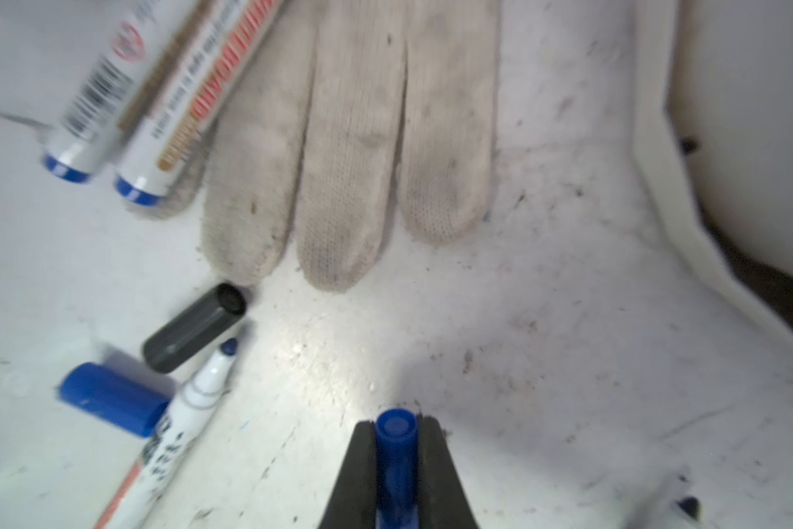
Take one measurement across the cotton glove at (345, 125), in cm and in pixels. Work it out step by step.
Real size ≈ 8.4 cm
Endpoints: (220, 118), (492, 135)
Size in the image = sqrt((492 - 220)^2 + (135 - 118)^2) = 273 px
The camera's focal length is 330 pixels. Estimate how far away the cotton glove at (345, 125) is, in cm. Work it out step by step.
Depth = focal length * real size / size in the image = 330 * 8.4 / 273 = 10.2 cm
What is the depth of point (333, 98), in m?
0.10
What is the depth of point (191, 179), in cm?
10.8
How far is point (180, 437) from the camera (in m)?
0.11
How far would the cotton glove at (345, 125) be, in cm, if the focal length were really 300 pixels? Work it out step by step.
Depth = focal length * real size / size in the image = 300 * 8.4 / 273 = 9.2 cm
